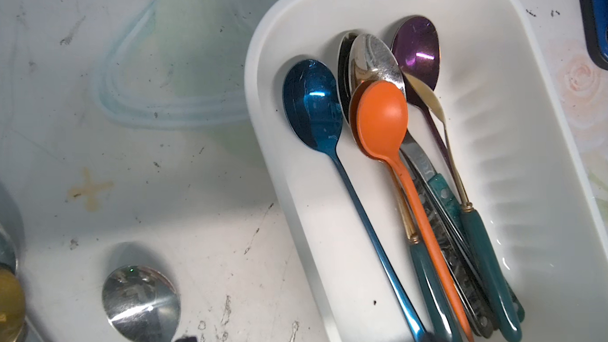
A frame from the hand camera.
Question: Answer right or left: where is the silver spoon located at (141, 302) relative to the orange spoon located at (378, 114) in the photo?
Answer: left

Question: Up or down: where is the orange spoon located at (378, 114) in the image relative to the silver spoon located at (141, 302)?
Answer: up

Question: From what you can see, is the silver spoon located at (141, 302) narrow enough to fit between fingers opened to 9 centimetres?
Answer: yep

